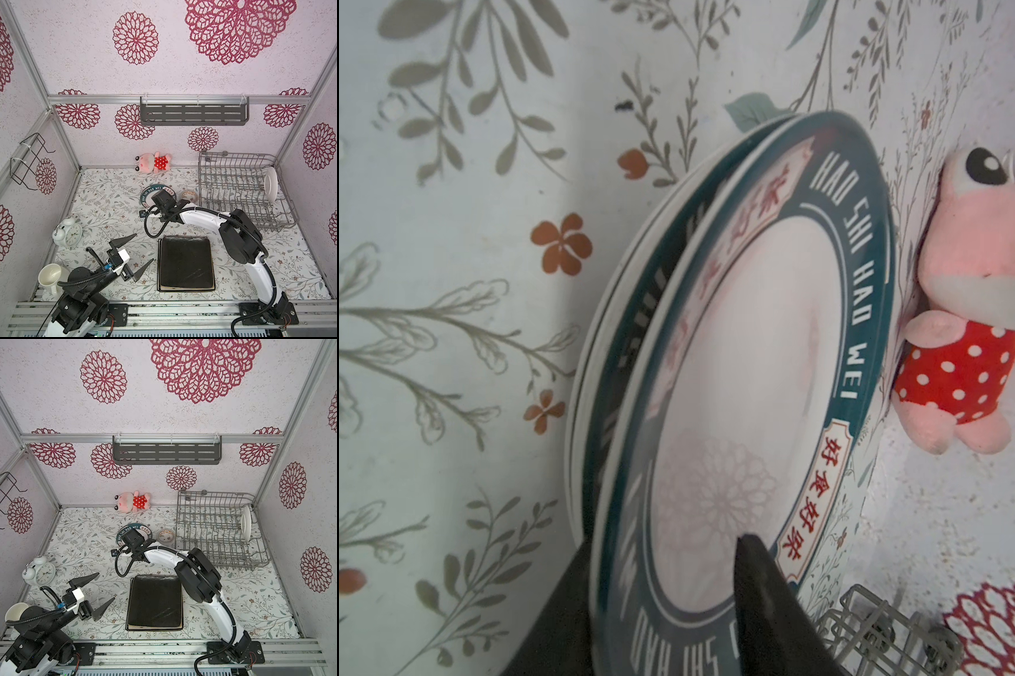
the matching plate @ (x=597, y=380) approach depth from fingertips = 1.3 cm
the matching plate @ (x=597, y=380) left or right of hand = left
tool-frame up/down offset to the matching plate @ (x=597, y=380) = 3.8 cm up
